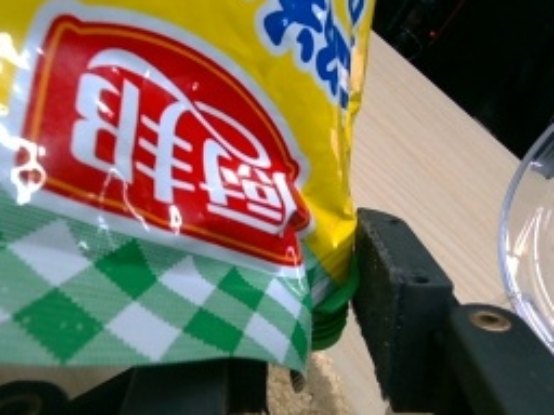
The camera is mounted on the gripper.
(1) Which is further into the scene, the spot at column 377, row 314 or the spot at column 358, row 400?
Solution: My answer is the spot at column 358, row 400.
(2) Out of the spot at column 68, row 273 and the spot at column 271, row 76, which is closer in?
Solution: Looks like the spot at column 68, row 273.
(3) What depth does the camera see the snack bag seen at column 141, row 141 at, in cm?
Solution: The depth is 7.0 centimeters.
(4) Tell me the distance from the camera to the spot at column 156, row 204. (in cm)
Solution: Looks like 7.1 centimeters.
